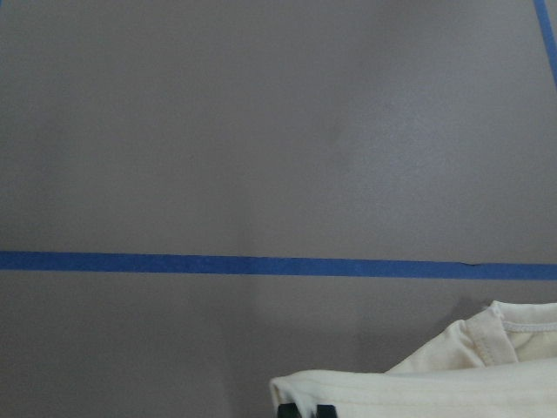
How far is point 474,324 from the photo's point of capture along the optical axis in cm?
22.1

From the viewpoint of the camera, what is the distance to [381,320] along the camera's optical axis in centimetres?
22.7

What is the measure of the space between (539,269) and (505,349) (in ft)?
0.201

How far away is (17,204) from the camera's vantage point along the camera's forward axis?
8.86 inches

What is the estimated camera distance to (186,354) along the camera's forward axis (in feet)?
0.690

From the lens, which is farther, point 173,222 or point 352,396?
point 173,222

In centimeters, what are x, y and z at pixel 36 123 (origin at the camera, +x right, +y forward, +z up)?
(-14.5, 24.2, 5.3)

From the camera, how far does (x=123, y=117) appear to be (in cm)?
25.0

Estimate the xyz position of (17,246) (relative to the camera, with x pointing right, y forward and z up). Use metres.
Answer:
(-0.141, 0.218, -0.019)

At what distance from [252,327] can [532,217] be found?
0.626 feet

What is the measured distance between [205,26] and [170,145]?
0.309 ft

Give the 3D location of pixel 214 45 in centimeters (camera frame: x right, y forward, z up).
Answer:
(-4.4, 27.4, 11.2)

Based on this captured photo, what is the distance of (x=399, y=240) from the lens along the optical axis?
0.801ft

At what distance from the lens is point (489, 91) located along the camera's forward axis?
0.951ft

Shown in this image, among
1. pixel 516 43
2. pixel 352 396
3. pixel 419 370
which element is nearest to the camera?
pixel 352 396

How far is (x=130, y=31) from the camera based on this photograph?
270 mm

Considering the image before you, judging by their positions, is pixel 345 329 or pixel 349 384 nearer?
pixel 349 384

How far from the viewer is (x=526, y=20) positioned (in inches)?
12.49

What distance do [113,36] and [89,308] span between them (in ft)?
0.578

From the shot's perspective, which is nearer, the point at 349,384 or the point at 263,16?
the point at 349,384

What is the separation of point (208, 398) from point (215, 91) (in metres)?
0.182

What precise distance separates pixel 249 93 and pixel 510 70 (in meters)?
0.196

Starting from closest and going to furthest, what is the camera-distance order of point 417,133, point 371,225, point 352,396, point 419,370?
point 352,396 → point 419,370 → point 371,225 → point 417,133
